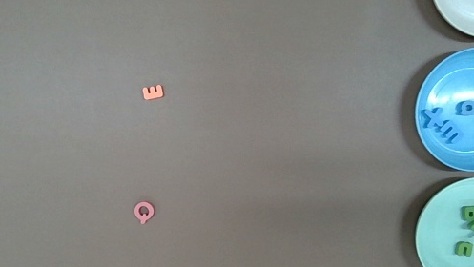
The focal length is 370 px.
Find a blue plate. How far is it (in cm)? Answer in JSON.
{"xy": [457, 102], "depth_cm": 60.2}
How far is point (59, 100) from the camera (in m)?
0.63
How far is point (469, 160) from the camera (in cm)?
60.3
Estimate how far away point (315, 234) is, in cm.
63.8
